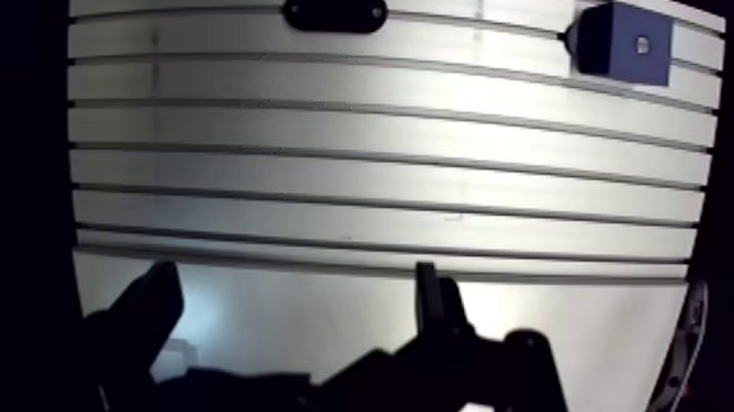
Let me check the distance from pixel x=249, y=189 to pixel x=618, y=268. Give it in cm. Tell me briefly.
A string stretched from pixel x=249, y=189 to pixel x=618, y=268 would measure 45.2 centimeters.

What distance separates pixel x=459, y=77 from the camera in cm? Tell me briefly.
From the lens, pixel x=459, y=77 is about 49.0 centimeters away.

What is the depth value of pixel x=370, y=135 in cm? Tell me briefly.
In this image, the depth of pixel x=370, y=135 is roughly 50.6 centimeters.

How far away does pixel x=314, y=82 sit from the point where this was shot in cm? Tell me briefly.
The distance between the lens and pixel x=314, y=82 is 49.2 centimeters.

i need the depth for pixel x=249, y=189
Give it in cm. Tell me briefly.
The camera sees pixel x=249, y=189 at a depth of 52.1 centimeters.

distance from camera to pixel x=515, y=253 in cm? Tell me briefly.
Pixel x=515, y=253 lies at roughly 54.4 centimeters from the camera.

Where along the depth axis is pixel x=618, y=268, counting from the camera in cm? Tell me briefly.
From the lens, pixel x=618, y=268 is about 54.8 centimeters away.

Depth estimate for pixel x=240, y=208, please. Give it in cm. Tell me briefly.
From the lens, pixel x=240, y=208 is about 52.7 centimeters away.

